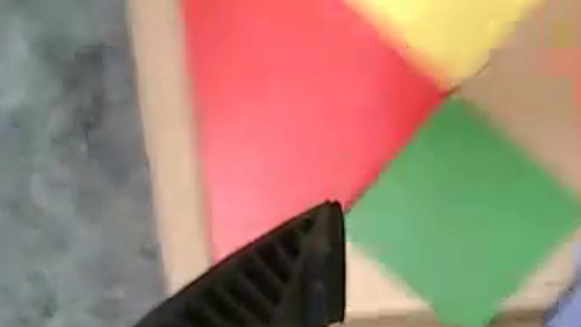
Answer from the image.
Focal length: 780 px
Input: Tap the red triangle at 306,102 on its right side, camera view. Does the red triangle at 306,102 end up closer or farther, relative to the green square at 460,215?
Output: farther
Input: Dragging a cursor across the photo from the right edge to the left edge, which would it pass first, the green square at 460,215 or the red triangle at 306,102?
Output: the green square
